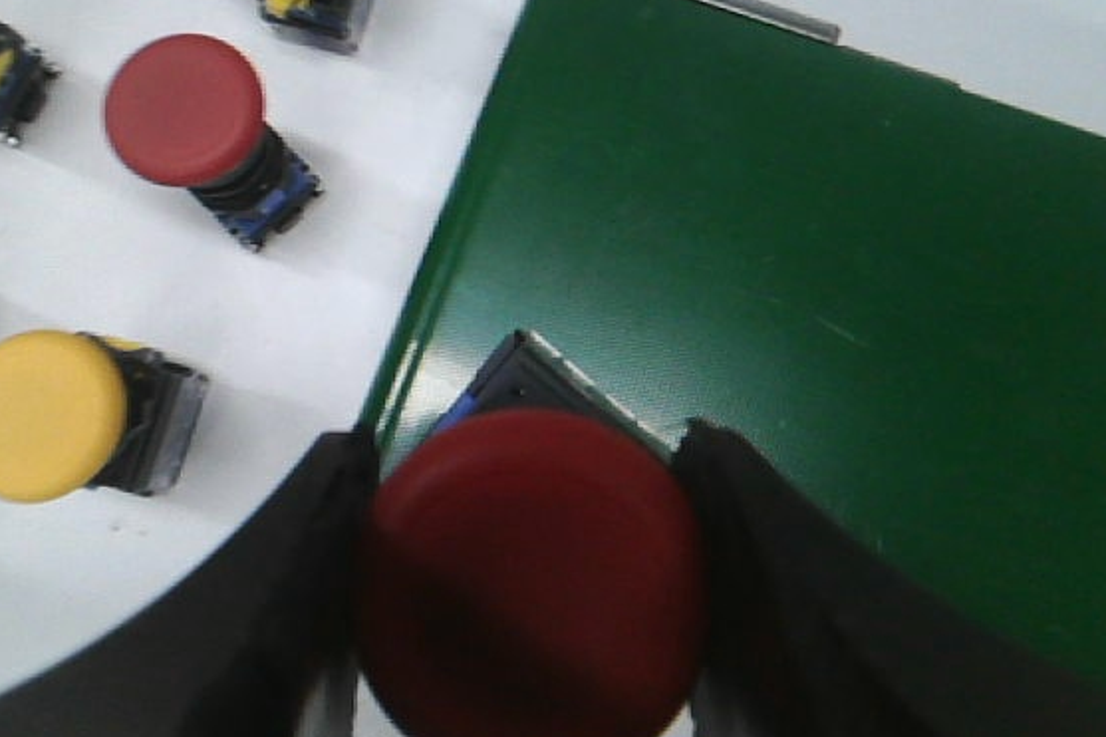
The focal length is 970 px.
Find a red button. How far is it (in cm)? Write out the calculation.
Location: (187, 98)
Edge pixels: (106, 110), (263, 110)
Size in pixels = 263 − 106 = 157 px
True size ≈ 3.7 cm
Distance from the camera = focal length × true size / size in pixels = 970 × 3.7 / 157 = 22.9 cm
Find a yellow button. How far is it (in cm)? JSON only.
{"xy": [40, 402], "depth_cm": 22.0}
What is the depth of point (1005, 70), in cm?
31.9
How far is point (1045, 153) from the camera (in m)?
0.242
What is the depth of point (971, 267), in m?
0.236
